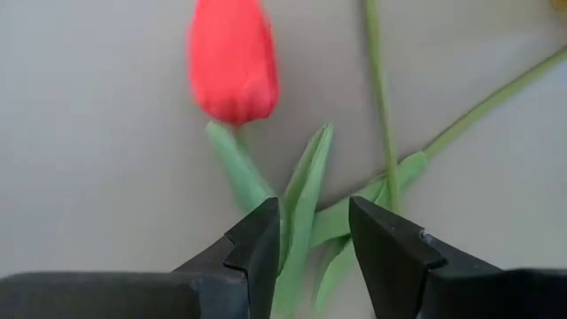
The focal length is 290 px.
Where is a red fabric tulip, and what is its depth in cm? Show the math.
Pixel: (233, 73)
Edge pixels: (190, 62), (275, 62)
Span in pixels = 275 - 190 = 85 px
True span ≈ 2.8 cm
Distance = focal length · true span / span in pixels = 290 · 2.8 / 85 = 9.6 cm
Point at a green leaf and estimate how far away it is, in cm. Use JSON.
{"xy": [299, 199], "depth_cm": 13.1}
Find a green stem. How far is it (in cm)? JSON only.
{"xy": [505, 93], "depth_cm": 15.7}
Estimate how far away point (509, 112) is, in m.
0.161
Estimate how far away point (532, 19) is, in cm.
14.8
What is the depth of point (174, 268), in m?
0.138
